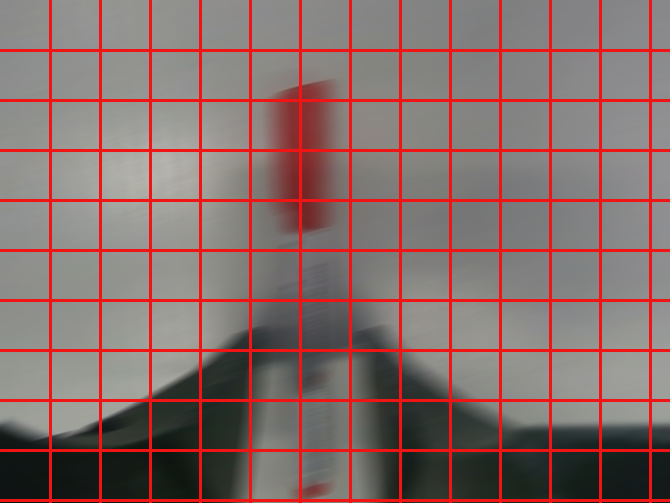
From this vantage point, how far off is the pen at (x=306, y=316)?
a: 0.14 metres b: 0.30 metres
a
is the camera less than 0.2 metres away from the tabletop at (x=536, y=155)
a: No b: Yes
b
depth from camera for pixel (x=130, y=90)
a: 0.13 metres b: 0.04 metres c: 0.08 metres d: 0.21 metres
a
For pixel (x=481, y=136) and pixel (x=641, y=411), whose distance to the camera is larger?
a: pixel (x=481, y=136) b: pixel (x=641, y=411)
b
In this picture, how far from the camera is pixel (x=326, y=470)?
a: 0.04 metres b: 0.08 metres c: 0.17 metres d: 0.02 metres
c
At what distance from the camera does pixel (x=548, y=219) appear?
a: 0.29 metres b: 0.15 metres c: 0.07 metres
b
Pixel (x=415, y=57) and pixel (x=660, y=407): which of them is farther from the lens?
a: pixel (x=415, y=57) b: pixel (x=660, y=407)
b
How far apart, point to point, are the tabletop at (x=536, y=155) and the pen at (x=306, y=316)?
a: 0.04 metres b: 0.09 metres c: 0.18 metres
b
